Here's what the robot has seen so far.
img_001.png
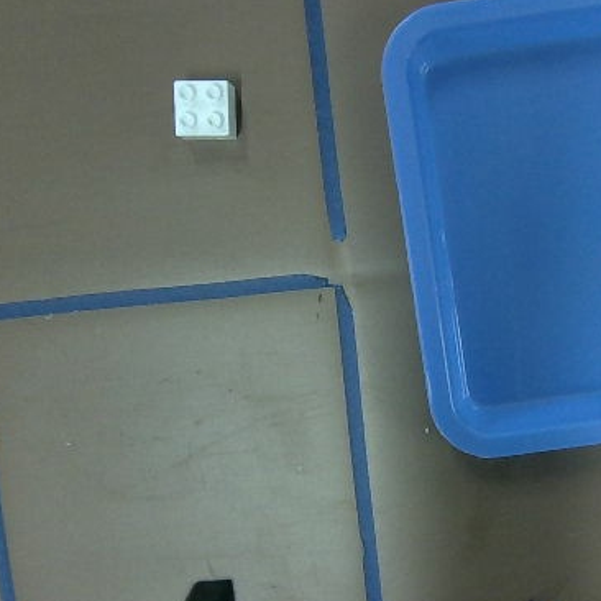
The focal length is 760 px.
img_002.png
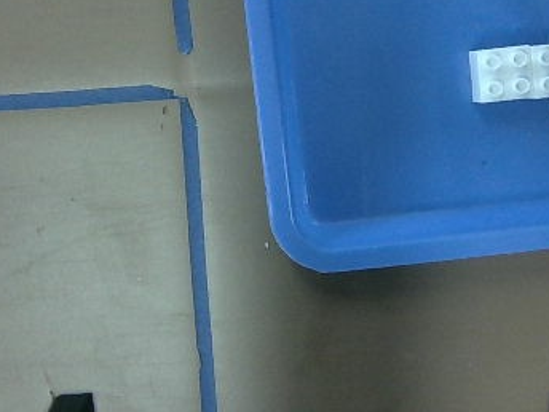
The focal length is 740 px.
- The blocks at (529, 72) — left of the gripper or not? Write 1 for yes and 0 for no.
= 0
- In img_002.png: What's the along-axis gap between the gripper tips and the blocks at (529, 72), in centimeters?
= 29.6
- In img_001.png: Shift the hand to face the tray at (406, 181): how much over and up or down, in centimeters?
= left: 1.9; up: 10.1
